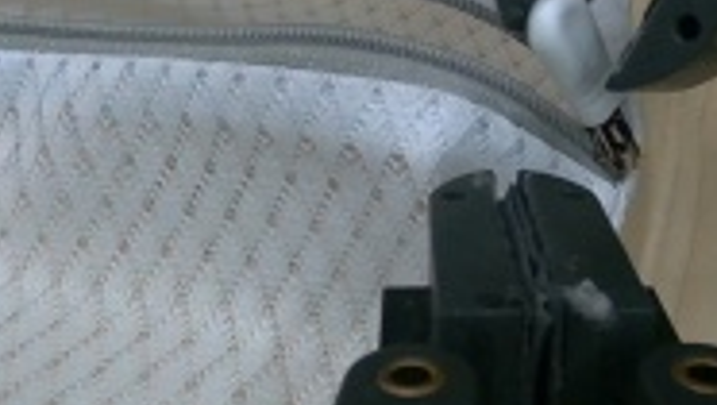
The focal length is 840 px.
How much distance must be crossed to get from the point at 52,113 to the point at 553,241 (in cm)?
10.2

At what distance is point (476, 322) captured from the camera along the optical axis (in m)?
0.074

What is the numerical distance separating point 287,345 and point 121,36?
7.7cm

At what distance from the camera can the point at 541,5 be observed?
115 millimetres

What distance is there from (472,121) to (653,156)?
0.037 meters

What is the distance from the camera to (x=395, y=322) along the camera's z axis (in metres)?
0.080

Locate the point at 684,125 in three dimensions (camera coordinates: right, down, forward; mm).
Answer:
(62, -15, 153)

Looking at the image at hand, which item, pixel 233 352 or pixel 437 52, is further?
pixel 437 52

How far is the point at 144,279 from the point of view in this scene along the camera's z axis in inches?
5.00

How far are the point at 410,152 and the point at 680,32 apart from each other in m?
0.050

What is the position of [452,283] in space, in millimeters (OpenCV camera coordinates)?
(9, 8, 78)

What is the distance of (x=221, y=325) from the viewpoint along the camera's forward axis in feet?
0.394

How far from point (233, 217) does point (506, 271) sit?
0.062 m

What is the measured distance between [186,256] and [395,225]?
0.103 ft

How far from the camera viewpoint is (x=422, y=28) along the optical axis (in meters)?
0.162

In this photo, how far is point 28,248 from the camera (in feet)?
0.471

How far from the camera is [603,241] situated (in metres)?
0.082

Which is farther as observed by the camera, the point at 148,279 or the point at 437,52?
the point at 437,52

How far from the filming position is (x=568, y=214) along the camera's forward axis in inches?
3.48

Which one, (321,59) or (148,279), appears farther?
(321,59)

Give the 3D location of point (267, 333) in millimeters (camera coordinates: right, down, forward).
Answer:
(-12, 18, 119)
